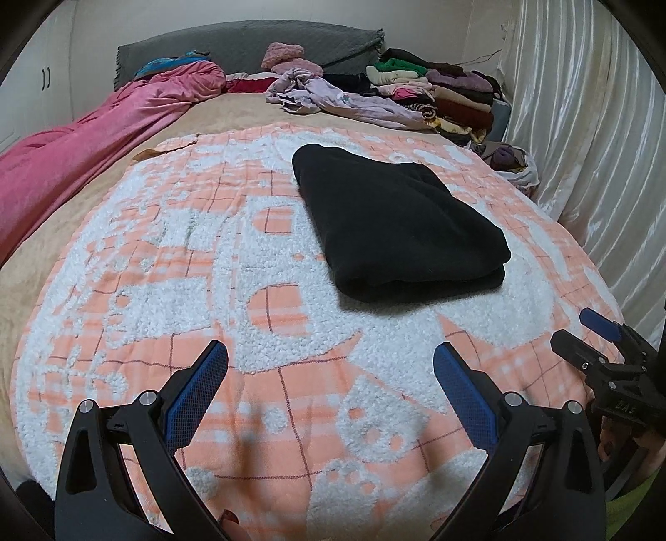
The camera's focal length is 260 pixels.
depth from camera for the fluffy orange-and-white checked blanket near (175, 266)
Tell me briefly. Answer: Looks like 0.215 meters.
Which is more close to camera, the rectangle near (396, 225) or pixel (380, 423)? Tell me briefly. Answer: pixel (380, 423)
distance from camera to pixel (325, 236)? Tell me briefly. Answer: Estimated at 0.228 meters.
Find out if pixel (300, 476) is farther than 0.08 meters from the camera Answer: yep
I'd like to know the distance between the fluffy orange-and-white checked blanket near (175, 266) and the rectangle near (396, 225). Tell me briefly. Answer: The distance is about 0.207 meters.
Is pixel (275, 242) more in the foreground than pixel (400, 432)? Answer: nope
